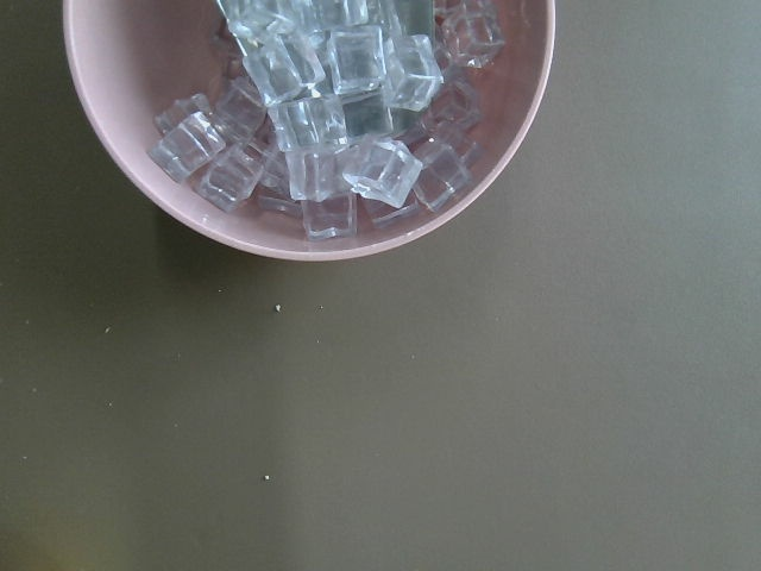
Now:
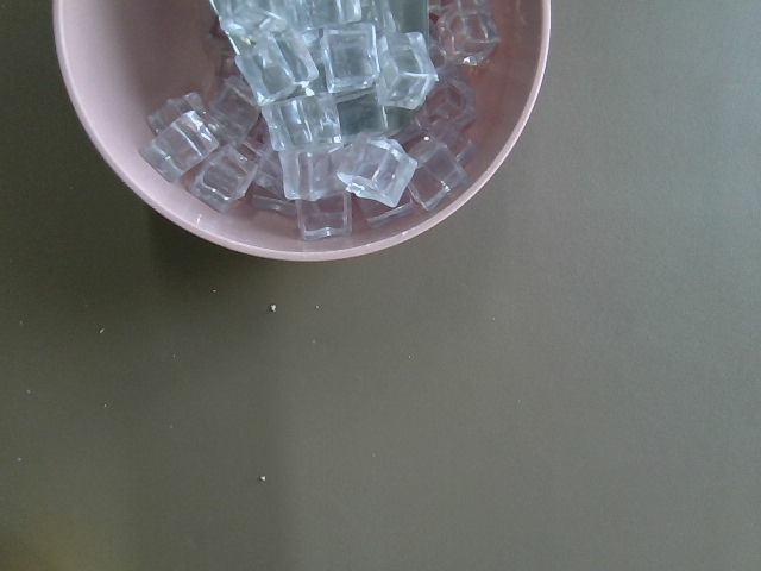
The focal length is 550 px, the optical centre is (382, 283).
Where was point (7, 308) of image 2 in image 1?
[14, 307]
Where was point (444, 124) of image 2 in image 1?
[448, 126]
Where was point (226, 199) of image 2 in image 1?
[232, 199]
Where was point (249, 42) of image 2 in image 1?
[256, 44]
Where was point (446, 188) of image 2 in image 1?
[451, 189]
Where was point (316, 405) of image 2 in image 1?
[320, 404]
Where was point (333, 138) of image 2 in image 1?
[339, 139]
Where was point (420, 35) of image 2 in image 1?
[426, 37]
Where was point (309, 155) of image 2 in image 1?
[316, 156]
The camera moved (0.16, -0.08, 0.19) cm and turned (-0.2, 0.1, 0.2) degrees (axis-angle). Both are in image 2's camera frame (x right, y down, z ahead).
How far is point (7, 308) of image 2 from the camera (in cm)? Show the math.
Same point in image 1: (14, 307)
Lens distortion: small
Without the rotation = (14, 307) rotated by (0.2, -0.1, -0.2) degrees = (13, 306)
Disparity in x = 13 - 7 = 6 px, too small to triangulate
Depth ≈ 31.3 cm
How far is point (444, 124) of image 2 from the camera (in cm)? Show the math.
Same point in image 1: (448, 126)
Lens distortion: small
Without the rotation = (448, 126) rotated by (0.2, -0.1, -0.2) degrees = (447, 124)
Disparity in x = 447 - 444 = 3 px, too small to triangulate
Depth ≈ 27.4 cm
